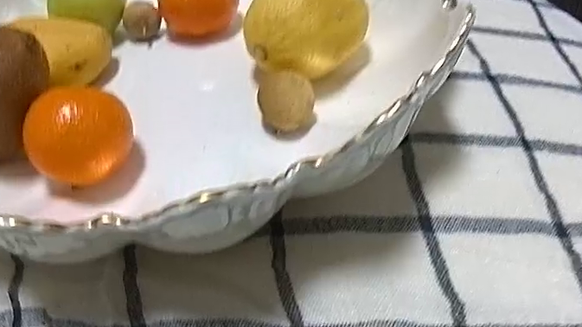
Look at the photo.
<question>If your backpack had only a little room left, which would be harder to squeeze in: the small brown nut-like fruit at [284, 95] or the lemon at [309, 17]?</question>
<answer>the lemon</answer>
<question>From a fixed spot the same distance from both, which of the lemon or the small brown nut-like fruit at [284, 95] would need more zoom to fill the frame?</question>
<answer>the small brown nut-like fruit</answer>
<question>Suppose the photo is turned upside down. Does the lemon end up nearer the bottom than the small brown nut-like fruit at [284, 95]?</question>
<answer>yes</answer>
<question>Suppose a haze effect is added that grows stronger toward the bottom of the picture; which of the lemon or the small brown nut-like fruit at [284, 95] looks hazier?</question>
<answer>the small brown nut-like fruit</answer>
